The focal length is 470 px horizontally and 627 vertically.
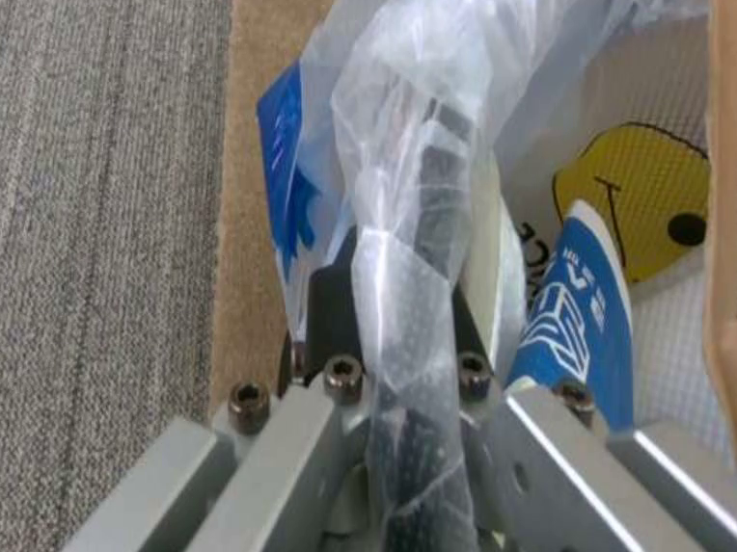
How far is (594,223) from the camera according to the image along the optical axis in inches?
6.77

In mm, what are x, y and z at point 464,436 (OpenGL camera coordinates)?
(19, -24, -96)

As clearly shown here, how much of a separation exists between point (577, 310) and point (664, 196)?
0.356 feet

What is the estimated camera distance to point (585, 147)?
8.37 inches

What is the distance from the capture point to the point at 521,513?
0.285 ft

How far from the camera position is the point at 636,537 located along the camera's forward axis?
0.214 feet

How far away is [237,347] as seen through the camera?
14.73 inches

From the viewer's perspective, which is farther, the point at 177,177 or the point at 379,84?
the point at 177,177

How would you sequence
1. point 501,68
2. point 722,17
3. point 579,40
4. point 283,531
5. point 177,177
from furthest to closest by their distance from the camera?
point 177,177 > point 579,40 > point 501,68 > point 722,17 > point 283,531

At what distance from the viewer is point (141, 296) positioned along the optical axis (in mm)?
369

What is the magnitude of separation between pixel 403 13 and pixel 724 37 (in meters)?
0.066

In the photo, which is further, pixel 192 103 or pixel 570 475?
pixel 192 103

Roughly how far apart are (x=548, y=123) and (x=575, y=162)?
3.5 centimetres

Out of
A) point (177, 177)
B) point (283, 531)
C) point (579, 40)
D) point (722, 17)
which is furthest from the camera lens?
point (177, 177)

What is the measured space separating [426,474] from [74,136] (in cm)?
41.9

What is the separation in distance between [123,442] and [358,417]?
0.311 meters

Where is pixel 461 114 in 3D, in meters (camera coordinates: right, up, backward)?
(0.021, 0.028, -0.111)

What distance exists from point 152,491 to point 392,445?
43 mm

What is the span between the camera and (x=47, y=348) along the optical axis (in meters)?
0.338

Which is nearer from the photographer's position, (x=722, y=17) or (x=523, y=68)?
(x=722, y=17)

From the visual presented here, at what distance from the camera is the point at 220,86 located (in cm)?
44.3

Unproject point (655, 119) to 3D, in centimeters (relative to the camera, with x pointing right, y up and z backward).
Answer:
(11.4, 4.7, -19.4)

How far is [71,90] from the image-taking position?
1.309ft
